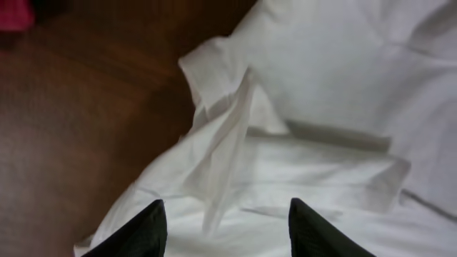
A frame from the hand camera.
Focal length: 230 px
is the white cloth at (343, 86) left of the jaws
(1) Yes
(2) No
(2)
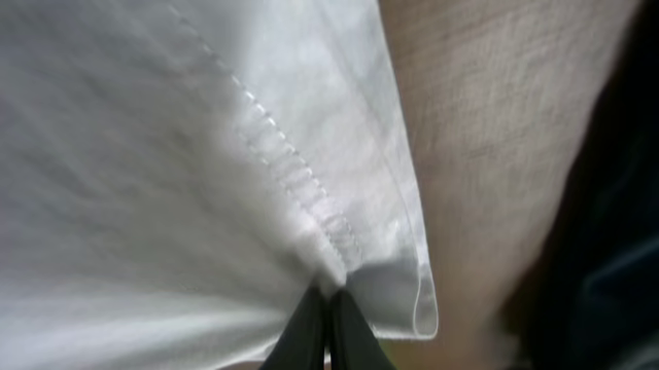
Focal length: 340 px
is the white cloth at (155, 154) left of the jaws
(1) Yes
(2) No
(1)
